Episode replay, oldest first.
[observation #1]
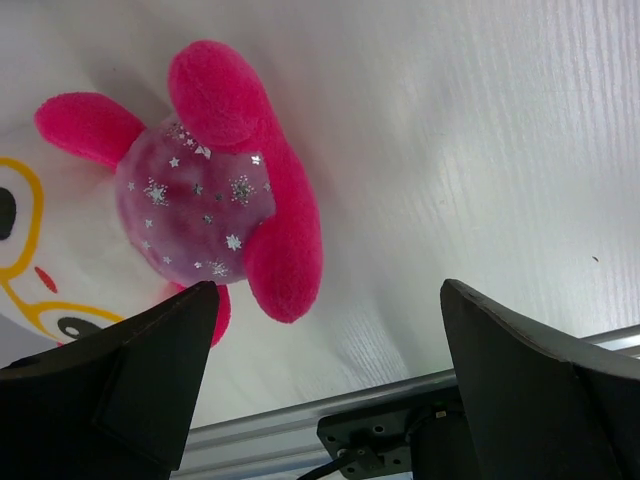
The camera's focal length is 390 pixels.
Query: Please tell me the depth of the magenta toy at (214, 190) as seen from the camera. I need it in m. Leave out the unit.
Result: 0.162
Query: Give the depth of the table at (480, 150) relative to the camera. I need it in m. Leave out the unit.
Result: 0.206
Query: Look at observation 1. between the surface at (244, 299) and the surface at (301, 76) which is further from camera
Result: surface at (244, 299)
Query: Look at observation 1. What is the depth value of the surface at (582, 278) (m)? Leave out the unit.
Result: 0.233
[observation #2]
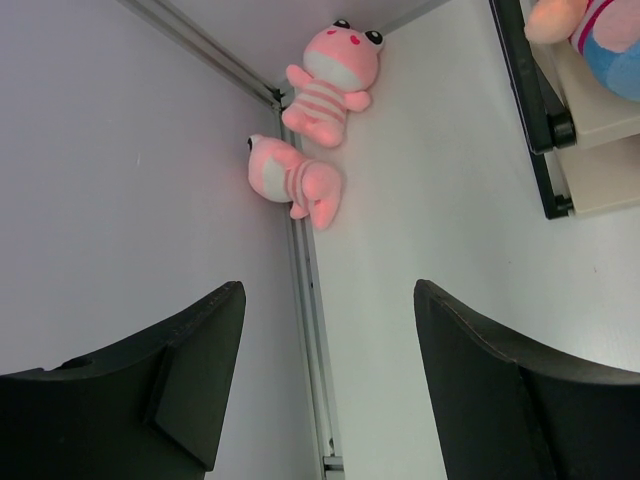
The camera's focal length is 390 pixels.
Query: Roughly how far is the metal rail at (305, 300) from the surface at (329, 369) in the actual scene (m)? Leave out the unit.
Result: 0.116
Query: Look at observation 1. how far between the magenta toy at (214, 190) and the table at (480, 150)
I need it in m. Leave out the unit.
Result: 0.138
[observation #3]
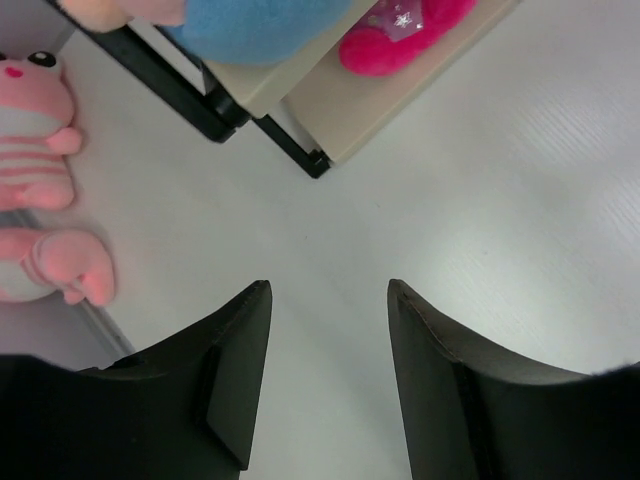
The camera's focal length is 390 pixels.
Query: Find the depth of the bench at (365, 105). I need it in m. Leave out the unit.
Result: 0.383
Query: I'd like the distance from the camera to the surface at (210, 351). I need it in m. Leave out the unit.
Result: 0.082
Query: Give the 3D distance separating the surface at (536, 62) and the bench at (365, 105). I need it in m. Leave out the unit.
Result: 0.166
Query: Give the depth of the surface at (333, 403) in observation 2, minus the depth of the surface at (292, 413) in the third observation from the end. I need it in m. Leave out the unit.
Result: 0.248
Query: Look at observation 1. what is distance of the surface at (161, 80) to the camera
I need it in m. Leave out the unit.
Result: 0.206
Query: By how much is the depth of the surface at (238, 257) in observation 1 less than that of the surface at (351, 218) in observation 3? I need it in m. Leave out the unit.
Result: 0.244
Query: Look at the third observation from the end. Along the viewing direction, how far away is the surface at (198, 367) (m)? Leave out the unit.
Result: 0.129
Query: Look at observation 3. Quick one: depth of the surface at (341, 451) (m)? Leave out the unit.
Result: 0.435
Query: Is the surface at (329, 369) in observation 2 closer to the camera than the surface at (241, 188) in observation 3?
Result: No
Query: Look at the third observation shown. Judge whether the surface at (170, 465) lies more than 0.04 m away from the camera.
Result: Yes
